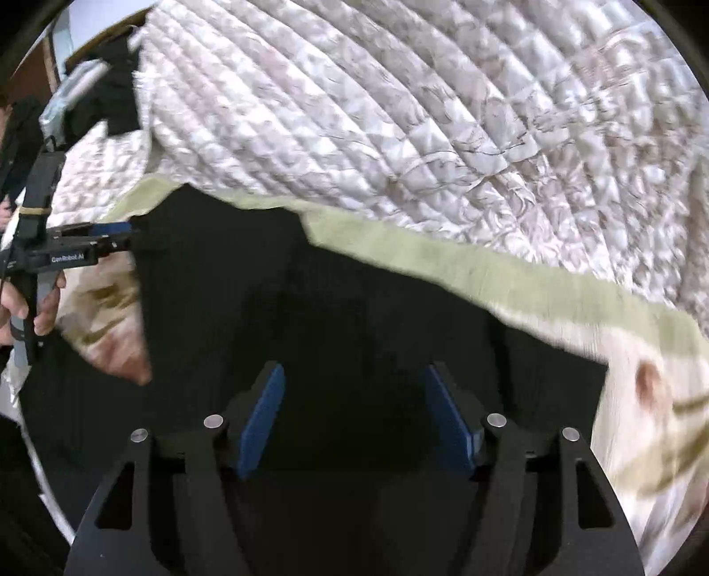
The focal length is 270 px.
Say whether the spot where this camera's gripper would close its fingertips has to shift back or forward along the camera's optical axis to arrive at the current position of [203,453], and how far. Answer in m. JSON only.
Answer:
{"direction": "back", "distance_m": 0.072}

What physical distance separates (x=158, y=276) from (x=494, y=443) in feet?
1.046

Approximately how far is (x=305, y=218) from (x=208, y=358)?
16.7 cm

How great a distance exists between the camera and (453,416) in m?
0.079

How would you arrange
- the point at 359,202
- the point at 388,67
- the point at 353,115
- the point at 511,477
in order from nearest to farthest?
the point at 511,477 → the point at 388,67 → the point at 353,115 → the point at 359,202

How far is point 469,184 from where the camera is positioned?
0.234m

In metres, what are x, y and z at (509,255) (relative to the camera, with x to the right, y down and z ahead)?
(0.154, -0.040, 0.233)

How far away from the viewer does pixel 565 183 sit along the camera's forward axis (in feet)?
0.619

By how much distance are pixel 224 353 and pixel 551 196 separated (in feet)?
1.095

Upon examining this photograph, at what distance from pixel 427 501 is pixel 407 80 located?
0.329 metres

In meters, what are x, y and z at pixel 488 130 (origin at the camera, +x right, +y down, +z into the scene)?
(0.117, -0.143, 0.181)

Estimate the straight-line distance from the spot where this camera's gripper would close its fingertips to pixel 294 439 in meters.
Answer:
0.068

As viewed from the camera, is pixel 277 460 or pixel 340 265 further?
pixel 340 265

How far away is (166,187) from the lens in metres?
0.369

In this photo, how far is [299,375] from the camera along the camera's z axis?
177mm

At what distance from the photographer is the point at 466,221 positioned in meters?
0.270

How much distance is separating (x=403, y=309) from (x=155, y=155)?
53.2 cm

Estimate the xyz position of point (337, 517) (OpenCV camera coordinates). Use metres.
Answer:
(-0.009, 0.127, 0.119)

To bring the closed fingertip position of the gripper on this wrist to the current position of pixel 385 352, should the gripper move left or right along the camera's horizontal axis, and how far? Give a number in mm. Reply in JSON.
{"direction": "right", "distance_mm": 21}

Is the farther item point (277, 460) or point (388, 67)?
point (388, 67)

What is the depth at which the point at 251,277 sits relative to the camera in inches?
8.91

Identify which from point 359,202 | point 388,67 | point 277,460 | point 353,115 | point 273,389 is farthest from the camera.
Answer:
point 359,202

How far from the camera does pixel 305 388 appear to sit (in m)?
0.171

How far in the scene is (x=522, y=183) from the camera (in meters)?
0.211

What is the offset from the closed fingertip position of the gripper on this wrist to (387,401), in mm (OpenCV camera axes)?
(21, 28, 31)

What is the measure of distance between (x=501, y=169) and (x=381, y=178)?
0.413 ft

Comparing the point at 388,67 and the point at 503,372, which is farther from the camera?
the point at 388,67
